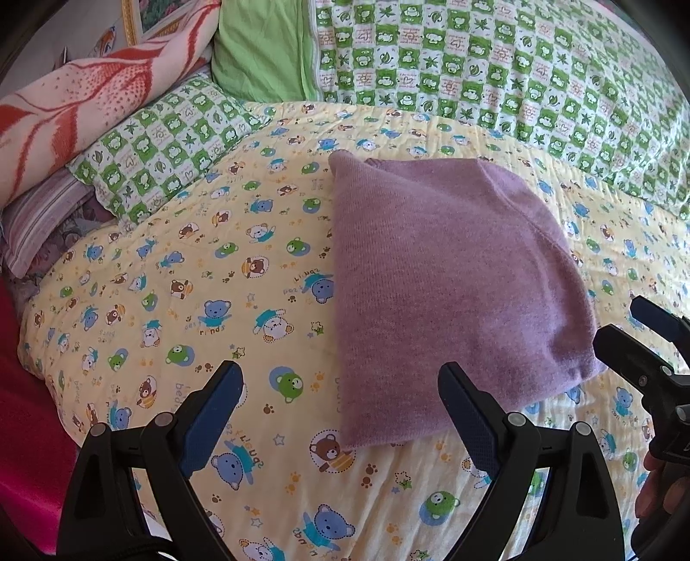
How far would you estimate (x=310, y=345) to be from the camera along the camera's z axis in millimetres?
222

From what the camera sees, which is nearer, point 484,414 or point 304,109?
point 484,414

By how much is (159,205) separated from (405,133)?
1.484 feet

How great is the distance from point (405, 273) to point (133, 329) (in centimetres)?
28.8

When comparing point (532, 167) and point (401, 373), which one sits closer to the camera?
point (401, 373)

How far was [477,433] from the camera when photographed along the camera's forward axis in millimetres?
69

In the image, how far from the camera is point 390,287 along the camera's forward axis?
0.591 feet

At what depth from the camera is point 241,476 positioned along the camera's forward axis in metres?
0.149

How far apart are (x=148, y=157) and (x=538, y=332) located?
576mm

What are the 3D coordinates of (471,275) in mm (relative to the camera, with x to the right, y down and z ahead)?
(95, -9, 178)

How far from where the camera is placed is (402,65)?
1.211ft

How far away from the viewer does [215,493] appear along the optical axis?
0.138m

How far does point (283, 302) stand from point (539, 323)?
0.743 ft

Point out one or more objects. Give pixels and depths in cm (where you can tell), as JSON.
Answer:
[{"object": "red-and-white patterned blanket", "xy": [83, 104]}, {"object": "folded mauve knitted garment", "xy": [448, 276], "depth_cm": 17.9}, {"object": "yellow bear-print quilt", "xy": [180, 311], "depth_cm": 24.5}]

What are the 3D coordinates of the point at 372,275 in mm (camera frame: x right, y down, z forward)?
(23, -9, 188)

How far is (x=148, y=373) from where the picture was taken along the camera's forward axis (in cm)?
19.9

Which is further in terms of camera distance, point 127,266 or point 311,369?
point 127,266

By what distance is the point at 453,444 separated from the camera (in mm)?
158
